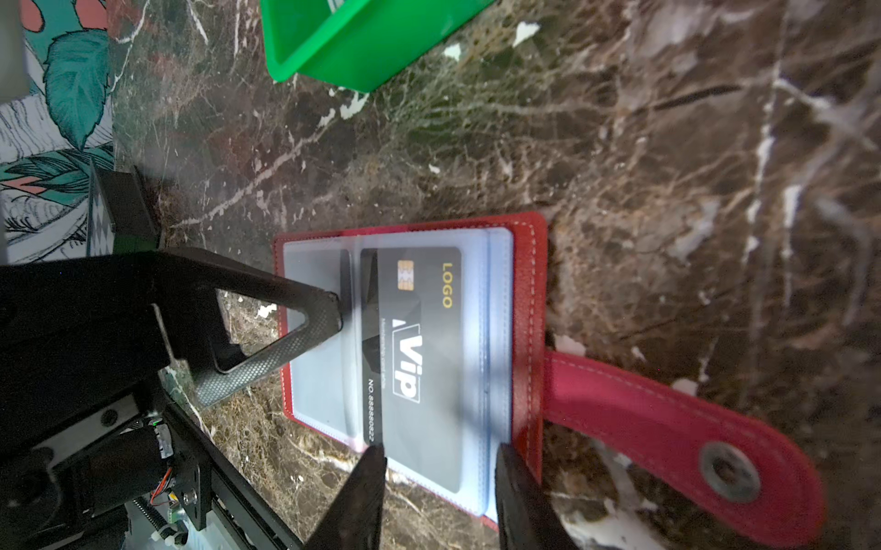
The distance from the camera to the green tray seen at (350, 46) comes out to 10.8 centimetres.
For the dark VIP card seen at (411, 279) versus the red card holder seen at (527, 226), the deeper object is the dark VIP card.
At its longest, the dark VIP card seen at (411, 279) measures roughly 8.4 centimetres.
